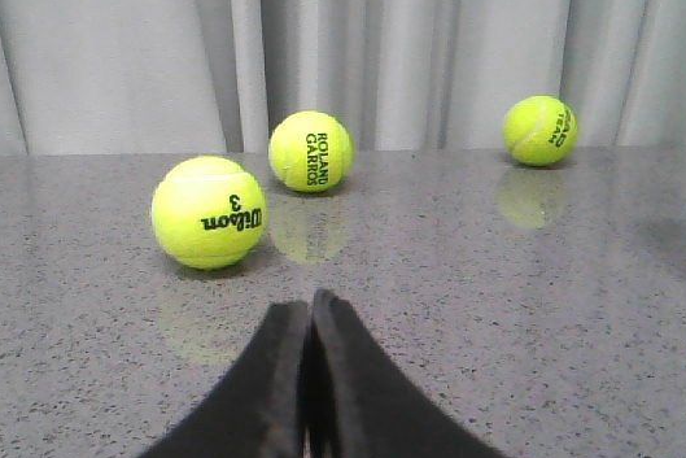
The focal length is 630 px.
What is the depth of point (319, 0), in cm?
61.3
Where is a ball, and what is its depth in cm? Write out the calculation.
Location: (208, 204)
Opposite edges: (164, 177), (251, 247)
Size in pixels = √((251 - 164)² + (247 - 177)²) = 112 px
True size ≈ 6.5 cm
Depth = focal length × true size / size in pixels = 630 × 6.5 / 112 = 36.6 cm
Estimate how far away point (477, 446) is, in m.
0.070
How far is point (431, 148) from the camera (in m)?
0.686
